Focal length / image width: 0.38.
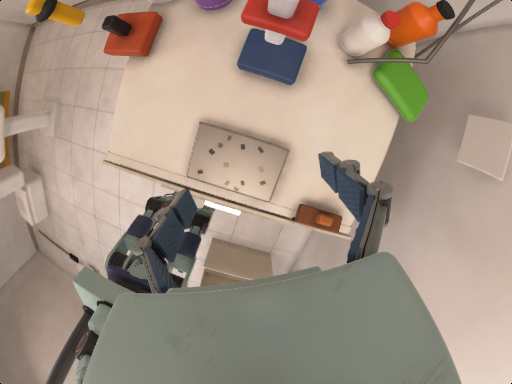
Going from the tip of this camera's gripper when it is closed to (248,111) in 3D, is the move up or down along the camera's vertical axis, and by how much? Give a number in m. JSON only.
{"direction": "up", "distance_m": 0.176}

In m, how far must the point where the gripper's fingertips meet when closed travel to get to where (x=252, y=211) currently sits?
0.33

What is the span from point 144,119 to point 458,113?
1082mm

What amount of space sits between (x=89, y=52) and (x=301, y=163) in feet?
6.63

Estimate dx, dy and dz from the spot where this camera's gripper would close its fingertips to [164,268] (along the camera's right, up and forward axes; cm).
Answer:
(-5.6, -5.4, -6.6)

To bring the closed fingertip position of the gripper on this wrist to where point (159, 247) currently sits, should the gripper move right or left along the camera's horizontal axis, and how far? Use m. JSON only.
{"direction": "left", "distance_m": 0.064}

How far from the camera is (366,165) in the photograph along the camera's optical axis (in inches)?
17.82

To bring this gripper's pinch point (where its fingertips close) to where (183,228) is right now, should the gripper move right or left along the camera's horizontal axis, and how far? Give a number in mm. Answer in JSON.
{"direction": "left", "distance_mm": 63}

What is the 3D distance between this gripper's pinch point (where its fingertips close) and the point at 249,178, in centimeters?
28.2

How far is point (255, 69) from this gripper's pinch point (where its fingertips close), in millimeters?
300

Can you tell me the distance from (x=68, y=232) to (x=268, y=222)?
256.5 centimetres

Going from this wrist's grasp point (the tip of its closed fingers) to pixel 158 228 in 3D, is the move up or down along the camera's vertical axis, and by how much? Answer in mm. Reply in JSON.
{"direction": "down", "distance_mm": 32}

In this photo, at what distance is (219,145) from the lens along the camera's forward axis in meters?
0.42

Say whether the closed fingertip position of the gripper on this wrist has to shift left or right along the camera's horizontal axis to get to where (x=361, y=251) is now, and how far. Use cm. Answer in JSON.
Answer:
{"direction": "right", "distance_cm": 4.3}

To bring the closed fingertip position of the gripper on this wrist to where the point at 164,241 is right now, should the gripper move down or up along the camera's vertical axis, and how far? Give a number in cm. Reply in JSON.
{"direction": "down", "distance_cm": 4.0}

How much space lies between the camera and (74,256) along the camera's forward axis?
68.78 inches

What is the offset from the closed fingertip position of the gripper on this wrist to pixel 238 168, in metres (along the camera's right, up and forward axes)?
(-0.039, 0.049, 0.272)

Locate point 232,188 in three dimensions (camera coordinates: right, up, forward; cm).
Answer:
(-5.7, 0.8, 46.0)

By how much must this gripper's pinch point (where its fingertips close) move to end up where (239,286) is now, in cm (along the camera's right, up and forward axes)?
(-0.3, -3.4, -11.7)

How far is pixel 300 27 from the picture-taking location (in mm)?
129
